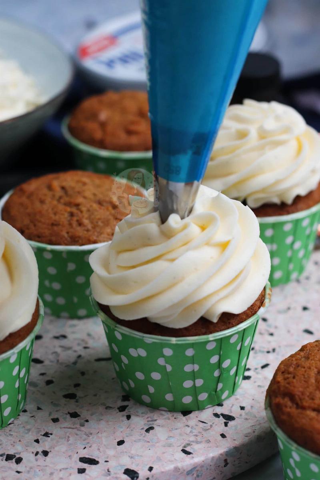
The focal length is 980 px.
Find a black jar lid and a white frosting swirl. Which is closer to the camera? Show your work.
Black jar lid: at (259, 79), depth ≈ 53.4 cm
White frosting swirl: at (183, 263), depth ≈ 37.1 cm
Depths: 37.1 < 53.4
Closer: white frosting swirl
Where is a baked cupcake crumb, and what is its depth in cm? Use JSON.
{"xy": [191, 329], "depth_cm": 37.8}
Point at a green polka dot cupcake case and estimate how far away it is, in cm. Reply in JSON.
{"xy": [180, 364], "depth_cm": 38.6}
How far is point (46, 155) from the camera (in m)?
0.617
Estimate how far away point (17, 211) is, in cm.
45.8
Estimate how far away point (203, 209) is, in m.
0.386
